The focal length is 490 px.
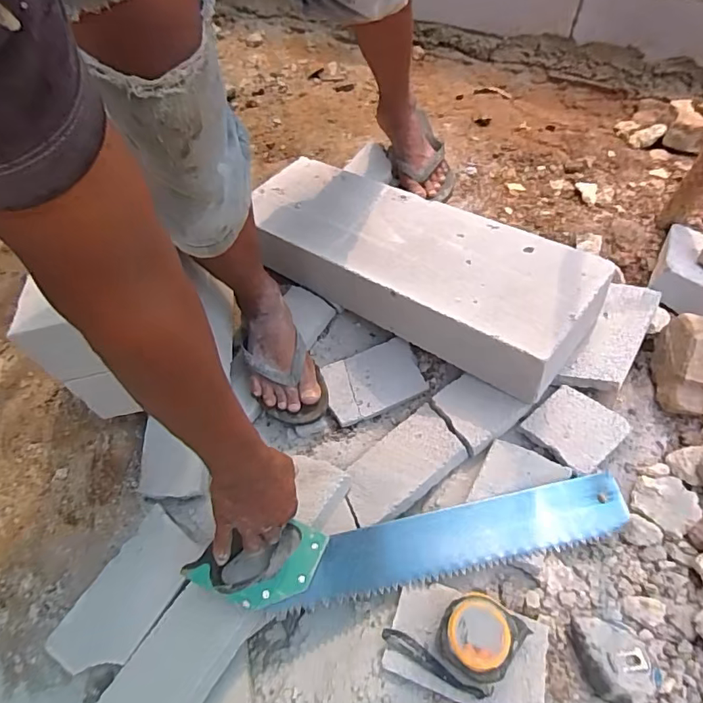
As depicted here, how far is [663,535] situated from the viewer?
0.602 meters

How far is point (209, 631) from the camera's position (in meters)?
0.580

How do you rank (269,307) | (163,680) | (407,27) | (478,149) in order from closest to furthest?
(163,680)
(269,307)
(407,27)
(478,149)

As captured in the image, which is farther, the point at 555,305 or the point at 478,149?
the point at 478,149

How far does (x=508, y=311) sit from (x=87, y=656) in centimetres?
67.2

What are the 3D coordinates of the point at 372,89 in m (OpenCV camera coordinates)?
(0.058, -0.734, 1.363)

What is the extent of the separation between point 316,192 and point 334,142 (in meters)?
0.351

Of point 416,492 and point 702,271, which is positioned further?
point 702,271

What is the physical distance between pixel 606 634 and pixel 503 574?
0.116m

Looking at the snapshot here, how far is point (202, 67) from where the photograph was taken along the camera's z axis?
367 mm

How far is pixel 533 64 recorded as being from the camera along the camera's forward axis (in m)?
1.329

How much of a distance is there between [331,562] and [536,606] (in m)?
0.244

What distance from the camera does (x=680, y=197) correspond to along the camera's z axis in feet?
2.714

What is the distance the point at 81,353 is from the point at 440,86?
118.4cm

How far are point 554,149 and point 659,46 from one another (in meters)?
0.486

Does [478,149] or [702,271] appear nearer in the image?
[702,271]

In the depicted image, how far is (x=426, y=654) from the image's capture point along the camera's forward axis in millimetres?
531

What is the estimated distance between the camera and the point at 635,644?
50.7cm

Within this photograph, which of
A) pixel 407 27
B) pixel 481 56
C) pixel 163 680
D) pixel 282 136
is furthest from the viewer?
pixel 481 56

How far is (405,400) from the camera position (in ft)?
2.513

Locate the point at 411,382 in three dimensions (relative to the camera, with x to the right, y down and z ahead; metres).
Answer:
(0.095, 0.048, 0.770)

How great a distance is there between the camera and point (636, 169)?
1044 mm

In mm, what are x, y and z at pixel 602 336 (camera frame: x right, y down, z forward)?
(369, -23, 715)
